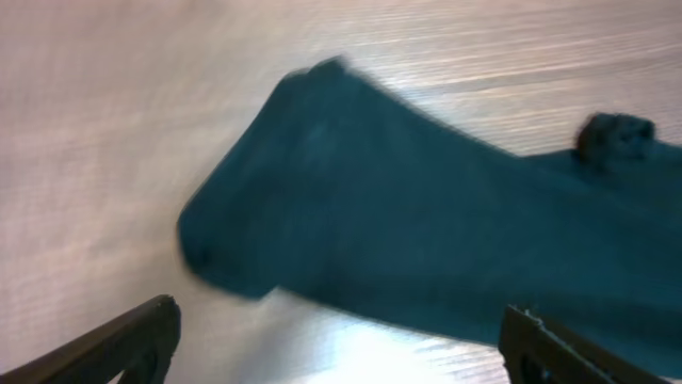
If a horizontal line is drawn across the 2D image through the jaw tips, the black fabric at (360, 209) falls above it.
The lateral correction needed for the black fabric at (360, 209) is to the right.
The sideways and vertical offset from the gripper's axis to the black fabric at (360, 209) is 1.5cm to the right and 6.4cm down.
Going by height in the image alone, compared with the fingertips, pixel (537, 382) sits lower.
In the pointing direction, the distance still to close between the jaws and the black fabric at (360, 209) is 17.6cm.
